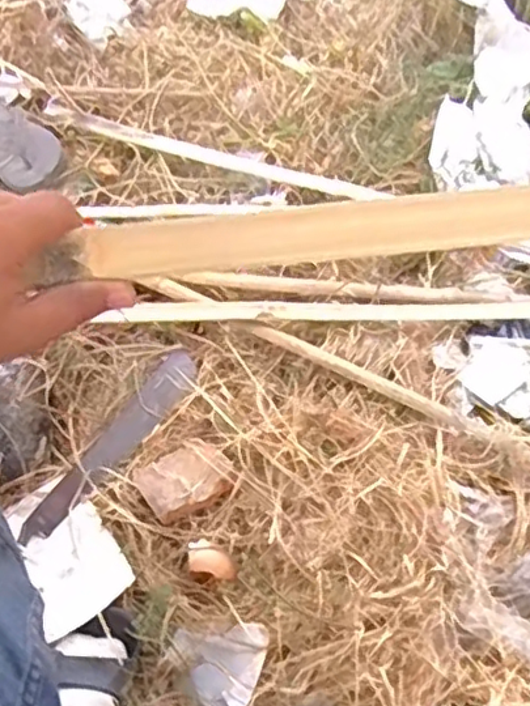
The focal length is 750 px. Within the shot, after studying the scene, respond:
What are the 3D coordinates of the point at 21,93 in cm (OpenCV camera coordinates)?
(-39.1, -41.6, 120.6)

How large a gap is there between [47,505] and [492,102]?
2.803 feet

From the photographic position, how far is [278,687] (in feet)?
2.242

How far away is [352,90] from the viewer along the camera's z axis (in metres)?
1.180

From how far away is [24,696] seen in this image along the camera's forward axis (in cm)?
40.0

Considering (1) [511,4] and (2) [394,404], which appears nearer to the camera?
(2) [394,404]

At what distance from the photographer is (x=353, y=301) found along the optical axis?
944 millimetres

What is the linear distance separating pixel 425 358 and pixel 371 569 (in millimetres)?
270

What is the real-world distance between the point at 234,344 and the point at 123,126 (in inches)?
18.33

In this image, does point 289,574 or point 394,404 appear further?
point 394,404

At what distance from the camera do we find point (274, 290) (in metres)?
0.980

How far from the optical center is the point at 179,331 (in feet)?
3.096

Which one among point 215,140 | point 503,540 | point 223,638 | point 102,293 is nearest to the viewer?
point 102,293

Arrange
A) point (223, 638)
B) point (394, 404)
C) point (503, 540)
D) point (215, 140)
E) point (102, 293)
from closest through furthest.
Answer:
point (102, 293)
point (223, 638)
point (503, 540)
point (394, 404)
point (215, 140)

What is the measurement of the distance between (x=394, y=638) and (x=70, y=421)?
1.390 ft

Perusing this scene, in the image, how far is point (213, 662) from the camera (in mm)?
704

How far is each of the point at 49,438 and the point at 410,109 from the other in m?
0.697

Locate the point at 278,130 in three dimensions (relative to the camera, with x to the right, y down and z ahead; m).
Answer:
(0.019, -0.337, 1.158)

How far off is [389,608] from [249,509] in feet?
0.589

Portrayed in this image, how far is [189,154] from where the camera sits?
113.9 centimetres

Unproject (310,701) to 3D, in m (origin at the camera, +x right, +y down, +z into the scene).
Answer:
(0.043, 0.328, 0.689)

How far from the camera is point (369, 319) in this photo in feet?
3.056
